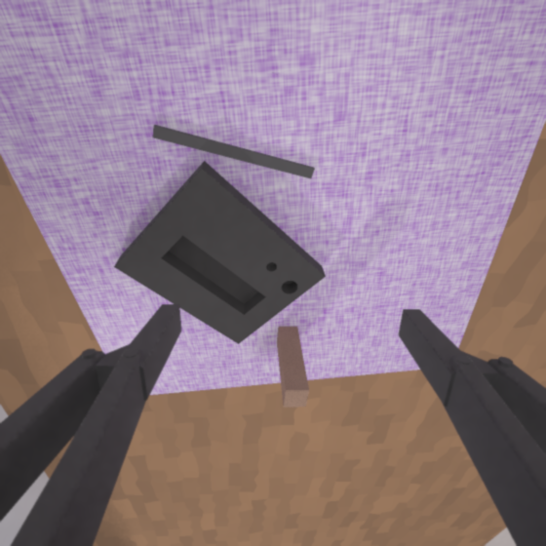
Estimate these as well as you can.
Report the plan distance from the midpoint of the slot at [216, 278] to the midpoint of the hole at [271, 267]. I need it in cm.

5.4cm

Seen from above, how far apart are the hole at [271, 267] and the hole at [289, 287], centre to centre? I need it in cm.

3.1cm

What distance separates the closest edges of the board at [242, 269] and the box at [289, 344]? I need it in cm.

2.7cm

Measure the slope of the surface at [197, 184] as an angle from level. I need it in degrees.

0 deg

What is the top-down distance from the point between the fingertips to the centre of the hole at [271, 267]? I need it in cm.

6.3cm

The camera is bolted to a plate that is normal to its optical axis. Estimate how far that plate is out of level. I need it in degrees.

35 deg

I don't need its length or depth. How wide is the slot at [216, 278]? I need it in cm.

3.3cm

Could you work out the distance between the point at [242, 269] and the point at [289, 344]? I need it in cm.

10.6cm

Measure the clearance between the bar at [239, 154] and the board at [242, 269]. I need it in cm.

0.8cm

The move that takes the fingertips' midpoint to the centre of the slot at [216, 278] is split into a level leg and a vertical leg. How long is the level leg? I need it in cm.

9.1cm

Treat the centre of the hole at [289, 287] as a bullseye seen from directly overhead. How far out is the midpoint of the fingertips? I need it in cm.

9.0cm

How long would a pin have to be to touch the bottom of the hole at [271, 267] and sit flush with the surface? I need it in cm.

1.0cm

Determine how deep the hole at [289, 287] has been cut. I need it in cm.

1.7cm

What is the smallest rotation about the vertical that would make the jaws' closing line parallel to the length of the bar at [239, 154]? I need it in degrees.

15 deg

